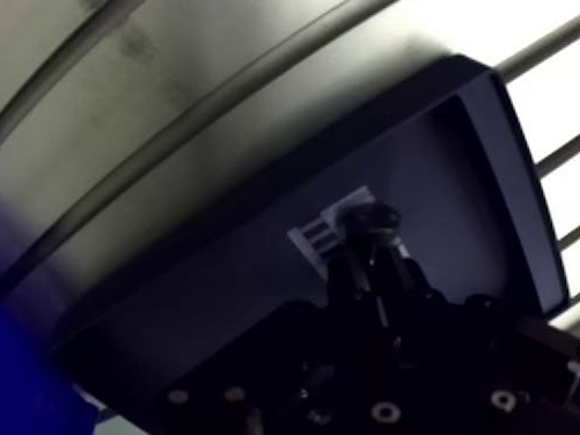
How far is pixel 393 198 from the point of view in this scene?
0.552 feet

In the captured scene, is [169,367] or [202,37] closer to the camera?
[202,37]

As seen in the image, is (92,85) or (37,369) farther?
(37,369)

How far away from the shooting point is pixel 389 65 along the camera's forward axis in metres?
0.15

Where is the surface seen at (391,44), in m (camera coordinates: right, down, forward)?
(0.036, -0.061, 0.145)

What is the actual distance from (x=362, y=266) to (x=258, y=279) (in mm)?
46

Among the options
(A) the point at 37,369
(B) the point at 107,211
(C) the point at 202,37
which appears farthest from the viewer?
(A) the point at 37,369

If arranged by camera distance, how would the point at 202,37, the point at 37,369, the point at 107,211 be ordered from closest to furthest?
the point at 202,37
the point at 107,211
the point at 37,369

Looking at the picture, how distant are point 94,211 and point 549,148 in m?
0.20

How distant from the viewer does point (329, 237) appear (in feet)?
0.57

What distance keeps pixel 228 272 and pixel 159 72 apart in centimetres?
8.5

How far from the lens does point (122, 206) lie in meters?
0.17

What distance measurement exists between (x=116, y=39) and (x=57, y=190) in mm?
67

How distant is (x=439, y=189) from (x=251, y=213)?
76 millimetres

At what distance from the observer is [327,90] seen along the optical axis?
0.15 m

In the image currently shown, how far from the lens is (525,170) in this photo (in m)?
0.14

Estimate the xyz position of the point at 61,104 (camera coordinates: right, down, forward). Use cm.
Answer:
(-8.5, -4.2, 14.6)

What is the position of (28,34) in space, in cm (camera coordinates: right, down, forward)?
(-9.5, -6.7, 13.1)

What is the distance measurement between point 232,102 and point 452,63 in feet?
0.26

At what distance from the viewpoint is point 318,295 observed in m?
0.19

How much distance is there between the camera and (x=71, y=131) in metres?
0.15

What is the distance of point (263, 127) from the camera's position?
158mm

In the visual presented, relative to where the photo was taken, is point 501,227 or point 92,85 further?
point 501,227
